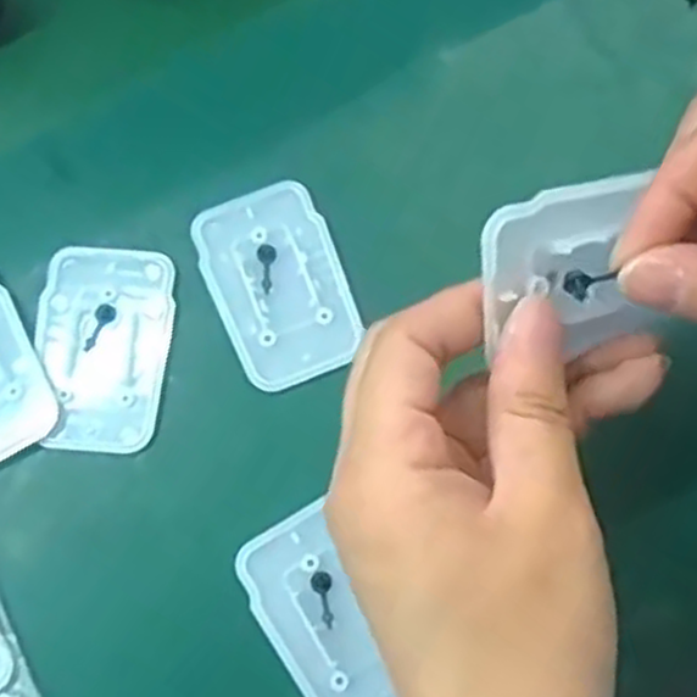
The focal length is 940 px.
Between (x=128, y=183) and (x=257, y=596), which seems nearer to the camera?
(x=257, y=596)

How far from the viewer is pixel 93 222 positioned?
341mm

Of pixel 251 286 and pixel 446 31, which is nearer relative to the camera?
pixel 251 286

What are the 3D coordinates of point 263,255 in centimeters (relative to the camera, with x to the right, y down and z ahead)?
(-2.9, -3.3, 32.8)

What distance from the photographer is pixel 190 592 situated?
31.5cm

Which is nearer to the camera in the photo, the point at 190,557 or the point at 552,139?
the point at 190,557

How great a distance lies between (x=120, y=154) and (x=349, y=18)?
0.103 meters

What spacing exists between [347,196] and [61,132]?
0.360 ft

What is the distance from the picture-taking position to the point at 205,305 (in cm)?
32.6

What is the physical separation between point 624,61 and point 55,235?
0.720ft

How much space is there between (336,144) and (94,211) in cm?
9.3

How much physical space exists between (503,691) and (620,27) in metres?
0.254

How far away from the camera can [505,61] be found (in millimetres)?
354

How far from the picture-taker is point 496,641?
0.192 metres

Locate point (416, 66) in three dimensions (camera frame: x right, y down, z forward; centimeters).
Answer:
(2.6, -10.9, 36.0)

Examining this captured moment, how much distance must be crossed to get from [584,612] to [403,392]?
0.197 ft

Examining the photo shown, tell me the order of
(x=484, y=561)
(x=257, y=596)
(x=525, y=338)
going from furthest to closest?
(x=257, y=596)
(x=525, y=338)
(x=484, y=561)

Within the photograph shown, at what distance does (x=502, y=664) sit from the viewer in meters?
0.193

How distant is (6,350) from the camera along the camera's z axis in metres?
0.322

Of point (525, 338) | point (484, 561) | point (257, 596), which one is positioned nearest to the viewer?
point (484, 561)

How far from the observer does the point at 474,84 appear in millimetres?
357

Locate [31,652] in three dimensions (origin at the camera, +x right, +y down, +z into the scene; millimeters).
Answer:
(-100, 96, 303)

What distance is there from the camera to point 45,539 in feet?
1.026
